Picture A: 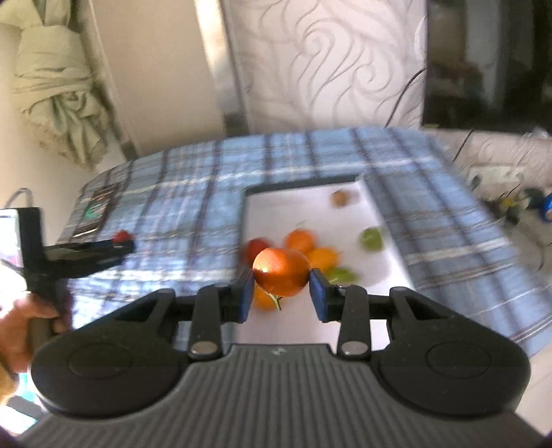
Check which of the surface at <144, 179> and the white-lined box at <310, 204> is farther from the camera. the surface at <144, 179>
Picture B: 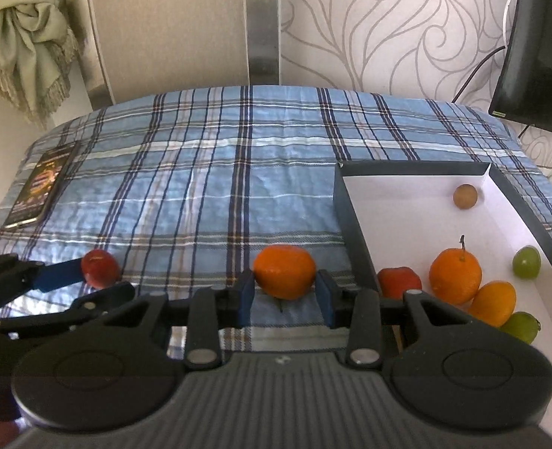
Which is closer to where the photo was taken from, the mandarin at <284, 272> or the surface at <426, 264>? the mandarin at <284, 272>
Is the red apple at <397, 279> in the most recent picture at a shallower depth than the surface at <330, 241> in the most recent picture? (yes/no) yes
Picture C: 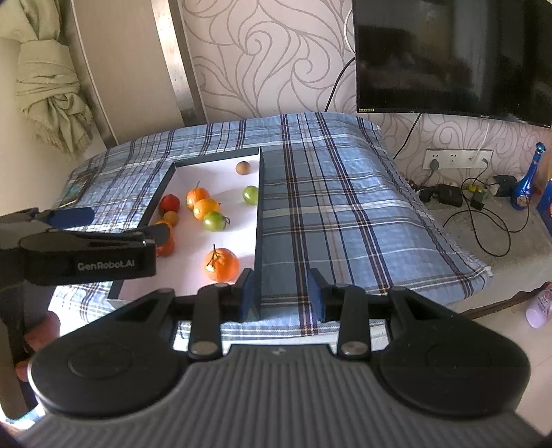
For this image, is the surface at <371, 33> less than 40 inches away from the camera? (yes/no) yes
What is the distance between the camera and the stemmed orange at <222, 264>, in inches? roughly 10.4 inches
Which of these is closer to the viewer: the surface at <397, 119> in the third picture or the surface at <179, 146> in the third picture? the surface at <179, 146> in the third picture
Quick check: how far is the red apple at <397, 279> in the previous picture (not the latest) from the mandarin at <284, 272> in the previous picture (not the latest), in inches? roughly 2.6 inches
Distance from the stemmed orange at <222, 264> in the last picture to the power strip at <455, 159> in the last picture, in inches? roughly 37.6 inches
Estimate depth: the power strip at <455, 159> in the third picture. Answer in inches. roughly 31.8 inches
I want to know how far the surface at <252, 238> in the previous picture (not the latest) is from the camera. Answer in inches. roughly 8.5 inches
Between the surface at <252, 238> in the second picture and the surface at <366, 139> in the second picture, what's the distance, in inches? roughly 7.6 inches
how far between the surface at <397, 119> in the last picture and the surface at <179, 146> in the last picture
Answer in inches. roughly 25.9 inches
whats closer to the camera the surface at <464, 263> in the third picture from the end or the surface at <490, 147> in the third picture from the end the surface at <464, 263> in the third picture from the end
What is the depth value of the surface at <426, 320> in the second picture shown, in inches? roughly 2.6 inches
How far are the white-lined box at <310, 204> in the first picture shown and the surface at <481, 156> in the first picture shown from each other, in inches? roughly 29.9 inches
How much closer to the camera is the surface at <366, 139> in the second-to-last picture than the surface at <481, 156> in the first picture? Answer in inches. 14.8 inches
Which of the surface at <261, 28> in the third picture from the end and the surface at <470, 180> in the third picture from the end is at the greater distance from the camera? the surface at <470, 180> in the third picture from the end
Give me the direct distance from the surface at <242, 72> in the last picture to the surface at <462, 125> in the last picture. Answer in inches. roughly 30.6 inches
